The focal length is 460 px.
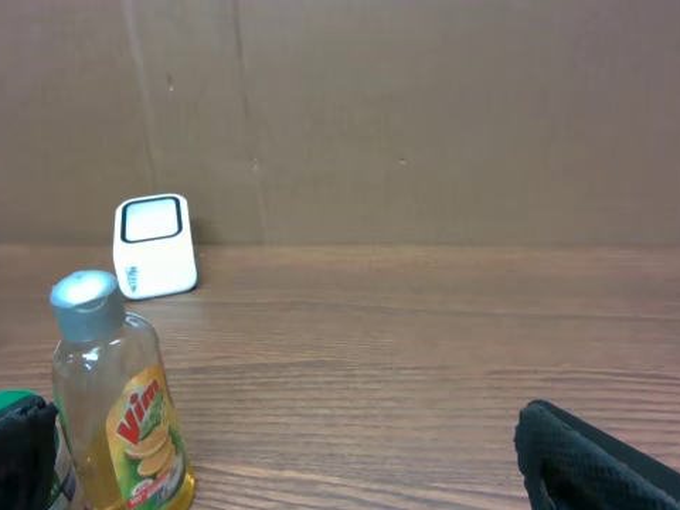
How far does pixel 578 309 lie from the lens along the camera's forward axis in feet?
1.563

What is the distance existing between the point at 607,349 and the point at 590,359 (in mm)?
24

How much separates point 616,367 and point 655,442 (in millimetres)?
79

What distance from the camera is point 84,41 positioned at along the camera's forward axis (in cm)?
56.2

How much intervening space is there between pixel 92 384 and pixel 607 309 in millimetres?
463

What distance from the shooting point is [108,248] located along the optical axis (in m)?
0.663

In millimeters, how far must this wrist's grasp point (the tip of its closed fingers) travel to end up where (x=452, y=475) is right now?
247

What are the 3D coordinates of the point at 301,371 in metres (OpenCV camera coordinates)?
(-0.035, 0.101, 0.398)

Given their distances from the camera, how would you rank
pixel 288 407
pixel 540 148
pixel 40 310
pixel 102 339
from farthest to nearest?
pixel 540 148, pixel 40 310, pixel 288 407, pixel 102 339

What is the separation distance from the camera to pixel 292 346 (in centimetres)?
43.2

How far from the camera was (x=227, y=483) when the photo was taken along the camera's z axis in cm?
29.6

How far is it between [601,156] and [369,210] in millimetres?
278

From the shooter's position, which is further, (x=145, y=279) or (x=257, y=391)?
(x=145, y=279)

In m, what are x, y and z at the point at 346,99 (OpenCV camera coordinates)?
(0.006, -0.189, 0.562)

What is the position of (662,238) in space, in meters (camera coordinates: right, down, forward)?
(0.391, -0.020, 0.595)

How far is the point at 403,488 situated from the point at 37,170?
66.9 centimetres

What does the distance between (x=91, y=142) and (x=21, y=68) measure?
0.131m

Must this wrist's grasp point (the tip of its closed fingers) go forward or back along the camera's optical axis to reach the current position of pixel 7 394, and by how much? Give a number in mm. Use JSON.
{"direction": "forward", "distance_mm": 160}

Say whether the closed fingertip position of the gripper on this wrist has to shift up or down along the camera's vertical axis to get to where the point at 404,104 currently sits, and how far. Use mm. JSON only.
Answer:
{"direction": "up", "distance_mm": 215}

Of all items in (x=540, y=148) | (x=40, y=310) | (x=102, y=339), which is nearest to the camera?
(x=102, y=339)

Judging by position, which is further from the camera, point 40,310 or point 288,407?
point 40,310

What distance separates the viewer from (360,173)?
23.58 inches

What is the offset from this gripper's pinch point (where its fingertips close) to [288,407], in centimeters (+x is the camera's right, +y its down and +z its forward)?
(-3.2, 8.6, 26.6)

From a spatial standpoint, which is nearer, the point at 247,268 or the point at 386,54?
the point at 386,54

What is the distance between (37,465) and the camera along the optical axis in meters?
0.078

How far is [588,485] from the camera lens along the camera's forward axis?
78mm

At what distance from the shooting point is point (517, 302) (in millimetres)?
491
